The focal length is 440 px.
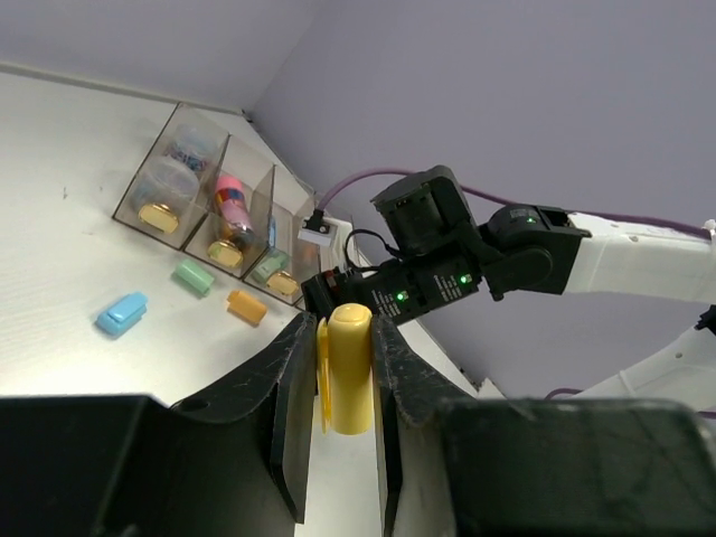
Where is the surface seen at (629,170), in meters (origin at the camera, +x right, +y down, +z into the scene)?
(0.406, -0.158, 0.656)

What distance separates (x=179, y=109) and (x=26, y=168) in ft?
0.705

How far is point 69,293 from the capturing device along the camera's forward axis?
372 millimetres

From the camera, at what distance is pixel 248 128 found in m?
0.834

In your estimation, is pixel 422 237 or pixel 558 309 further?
pixel 558 309

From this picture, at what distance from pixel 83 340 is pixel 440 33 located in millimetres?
696

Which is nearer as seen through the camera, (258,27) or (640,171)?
(640,171)

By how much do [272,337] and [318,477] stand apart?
16.3 centimetres

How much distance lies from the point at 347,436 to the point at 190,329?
0.674 ft

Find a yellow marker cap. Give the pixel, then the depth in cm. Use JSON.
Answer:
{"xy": [349, 375], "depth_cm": 14.0}

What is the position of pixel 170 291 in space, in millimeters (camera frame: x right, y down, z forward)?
(-197, 17, 450)

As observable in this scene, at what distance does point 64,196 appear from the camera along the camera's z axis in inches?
17.13

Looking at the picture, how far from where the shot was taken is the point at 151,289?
434 mm

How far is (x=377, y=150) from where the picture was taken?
0.822 metres

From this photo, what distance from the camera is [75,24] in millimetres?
543

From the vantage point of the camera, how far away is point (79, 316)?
36.5 cm

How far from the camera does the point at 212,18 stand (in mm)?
671

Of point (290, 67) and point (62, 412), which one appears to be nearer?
point (62, 412)

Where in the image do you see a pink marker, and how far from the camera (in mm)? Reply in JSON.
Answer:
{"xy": [232, 200], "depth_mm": 560}
